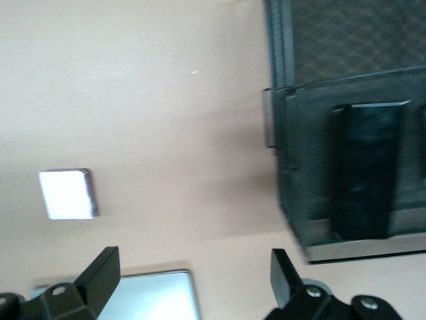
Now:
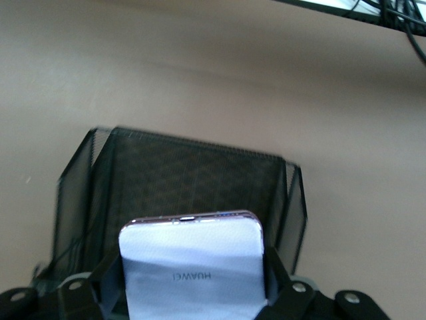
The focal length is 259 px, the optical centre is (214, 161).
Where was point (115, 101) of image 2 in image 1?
out of view
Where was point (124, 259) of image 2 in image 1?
on the gripper
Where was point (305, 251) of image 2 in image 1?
out of view
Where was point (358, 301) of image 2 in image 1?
on the gripper
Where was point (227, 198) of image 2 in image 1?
[387, 28]
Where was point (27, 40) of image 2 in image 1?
out of view
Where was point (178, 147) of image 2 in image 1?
out of view
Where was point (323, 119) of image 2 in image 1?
out of view
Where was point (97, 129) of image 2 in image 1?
out of view
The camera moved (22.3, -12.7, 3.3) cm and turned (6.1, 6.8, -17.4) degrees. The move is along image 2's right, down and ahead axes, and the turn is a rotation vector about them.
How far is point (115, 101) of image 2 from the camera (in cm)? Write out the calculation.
Match in image 1: out of view, so can't triangulate
Estimated depth ≈ 35.1 cm
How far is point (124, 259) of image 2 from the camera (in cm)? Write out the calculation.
Match in image 1: it moves with the camera, so can't triangulate
Estimated depth ≈ 13.8 cm
